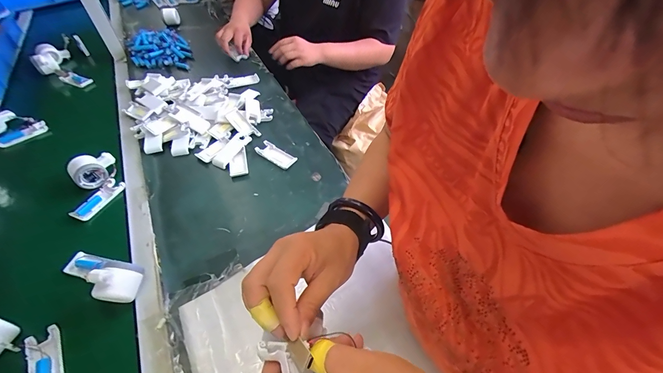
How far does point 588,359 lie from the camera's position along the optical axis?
162 millimetres

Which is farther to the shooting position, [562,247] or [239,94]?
[239,94]

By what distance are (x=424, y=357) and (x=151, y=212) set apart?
55.8cm

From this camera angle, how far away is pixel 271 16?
1.61 m

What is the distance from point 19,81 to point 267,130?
0.77 m

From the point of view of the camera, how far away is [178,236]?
57.8 centimetres

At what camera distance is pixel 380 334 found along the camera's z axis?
459 millimetres

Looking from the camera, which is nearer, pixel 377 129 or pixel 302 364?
pixel 302 364

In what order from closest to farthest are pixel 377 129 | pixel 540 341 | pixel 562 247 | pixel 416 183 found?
pixel 562 247 → pixel 540 341 → pixel 416 183 → pixel 377 129

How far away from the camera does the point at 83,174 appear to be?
2.036 ft

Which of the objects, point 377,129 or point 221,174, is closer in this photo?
point 221,174

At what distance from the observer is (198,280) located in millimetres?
520

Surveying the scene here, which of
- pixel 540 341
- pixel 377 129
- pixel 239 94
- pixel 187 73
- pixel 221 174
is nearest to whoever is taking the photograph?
pixel 540 341

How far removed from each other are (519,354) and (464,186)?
124 millimetres

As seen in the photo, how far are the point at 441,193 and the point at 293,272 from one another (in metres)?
0.14

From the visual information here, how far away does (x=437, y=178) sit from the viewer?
0.875ft

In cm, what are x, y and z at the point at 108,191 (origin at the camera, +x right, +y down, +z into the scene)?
(-46.5, 1.1, 63.3)

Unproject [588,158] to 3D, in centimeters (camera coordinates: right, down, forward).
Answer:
(13.7, -1.5, 16.2)

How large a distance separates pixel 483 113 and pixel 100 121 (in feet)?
4.22

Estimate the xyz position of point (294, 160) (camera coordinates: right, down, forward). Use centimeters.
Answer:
(-8.5, -6.1, 70.2)

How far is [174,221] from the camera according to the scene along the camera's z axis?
601mm

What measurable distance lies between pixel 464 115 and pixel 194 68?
39.47 inches

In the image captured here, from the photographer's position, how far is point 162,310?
487mm
